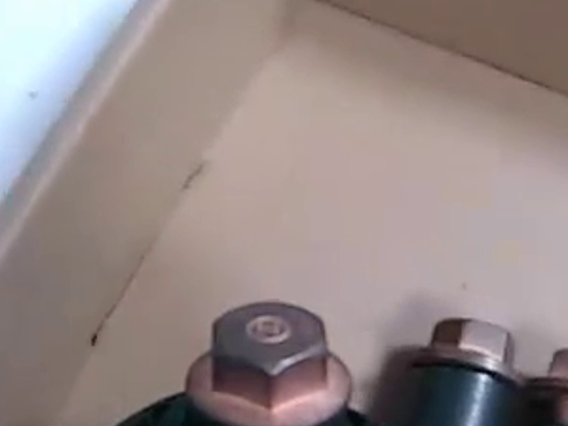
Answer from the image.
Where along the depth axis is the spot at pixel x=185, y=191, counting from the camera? 19.2 cm
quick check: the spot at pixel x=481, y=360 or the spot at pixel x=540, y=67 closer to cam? the spot at pixel x=481, y=360
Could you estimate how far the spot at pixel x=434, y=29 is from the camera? 20.7 cm
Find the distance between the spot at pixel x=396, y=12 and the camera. 20.7 cm
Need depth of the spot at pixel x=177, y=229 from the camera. 18.8 cm
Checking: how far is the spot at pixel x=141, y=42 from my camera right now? 15.7 cm
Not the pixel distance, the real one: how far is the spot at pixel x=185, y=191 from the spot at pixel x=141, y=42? 4.4 cm
